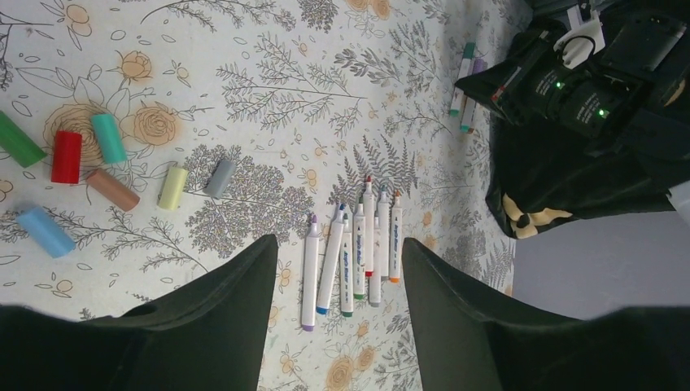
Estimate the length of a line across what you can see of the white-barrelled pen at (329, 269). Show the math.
Real size ≈ 11.2 cm
Opposite edges: (321, 314), (341, 203)
Apparent size = √((341 − 321)² + (314 − 203)²) = 113 px
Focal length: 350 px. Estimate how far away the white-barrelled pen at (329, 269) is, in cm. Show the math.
Distance from the camera = focal length × real size / apparent size = 350 × 11.2 / 113 = 34.7 cm
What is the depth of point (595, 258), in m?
0.674
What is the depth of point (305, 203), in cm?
33.5
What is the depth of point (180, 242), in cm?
25.7
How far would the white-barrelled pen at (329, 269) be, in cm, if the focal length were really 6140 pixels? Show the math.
Distance from the camera = focal length × real size / apparent size = 6140 × 11.2 / 113 = 608.6 cm
